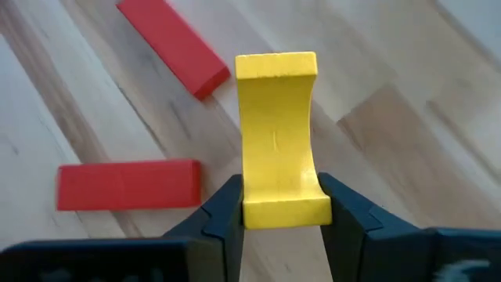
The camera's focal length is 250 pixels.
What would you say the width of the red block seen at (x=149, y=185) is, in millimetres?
24 mm
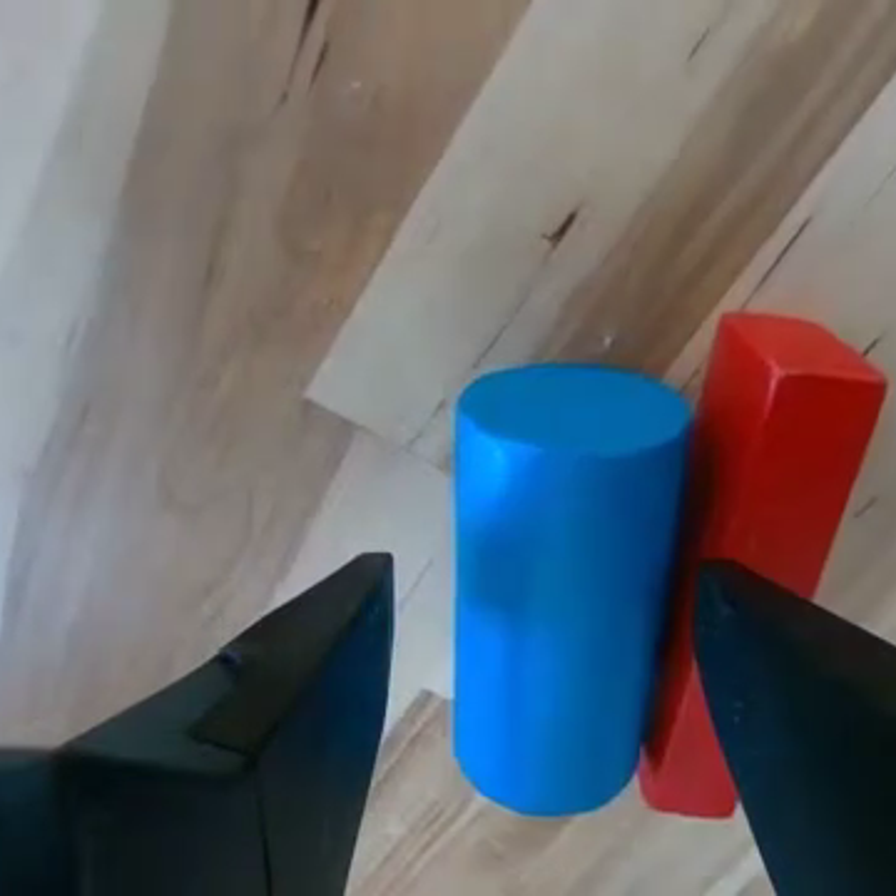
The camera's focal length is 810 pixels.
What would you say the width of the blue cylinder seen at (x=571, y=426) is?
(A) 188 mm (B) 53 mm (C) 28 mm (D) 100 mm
(C) 28 mm
